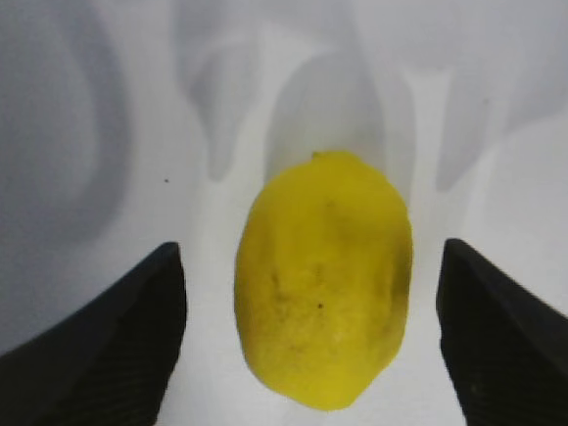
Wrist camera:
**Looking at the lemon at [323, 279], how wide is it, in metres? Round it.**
0.04 m.

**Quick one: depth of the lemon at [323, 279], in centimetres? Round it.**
11 cm.

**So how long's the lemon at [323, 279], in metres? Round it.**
0.06 m.

